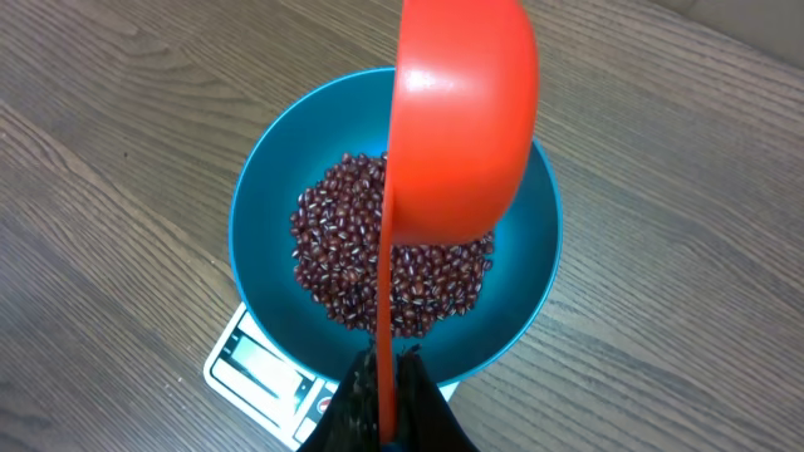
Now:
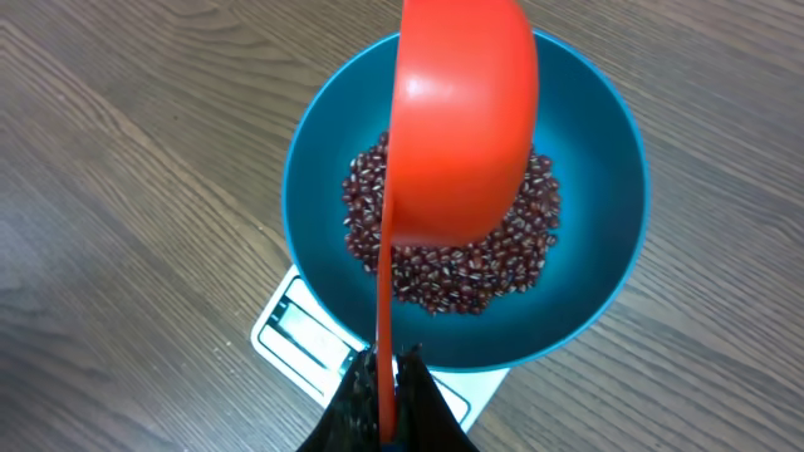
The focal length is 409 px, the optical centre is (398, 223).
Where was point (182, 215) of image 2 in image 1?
[132, 251]
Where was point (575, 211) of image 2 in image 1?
[507, 237]
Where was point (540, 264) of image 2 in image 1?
[478, 287]
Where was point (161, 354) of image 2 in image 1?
[108, 395]
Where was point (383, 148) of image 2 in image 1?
[329, 183]
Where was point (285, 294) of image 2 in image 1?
[237, 327]
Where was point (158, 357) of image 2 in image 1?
[105, 398]
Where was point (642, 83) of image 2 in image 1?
[566, 118]
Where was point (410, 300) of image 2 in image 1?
[357, 327]
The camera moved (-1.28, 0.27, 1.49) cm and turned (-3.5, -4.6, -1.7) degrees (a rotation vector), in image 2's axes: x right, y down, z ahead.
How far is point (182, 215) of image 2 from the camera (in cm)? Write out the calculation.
In image 1: (132, 251)
Lens distortion: small
With the camera's turn undone = (132, 251) rotated by (3.5, 4.6, 1.7) degrees = (177, 218)
Disparity in x = 177 - 182 = -5 px, too small to triangulate
Estimated depth ~ 32.3 cm
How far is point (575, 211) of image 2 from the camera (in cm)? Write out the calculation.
In image 1: (507, 237)
Lens distortion: small
With the camera's turn undone = (507, 237) rotated by (3.5, 4.6, 1.7) degrees = (543, 216)
Disparity in x = 543 - 575 = -32 px
Pixels from centre = 543 - 398 = 145 px
Depth = (focal length * move right - pixels from centre * move ahead) / disparity = (409 * (-1.28) - 145 * 1.49) / (-32) = (-523.52 - 216.05) / (-32) = -739.57 / (-32) = 23.1 cm
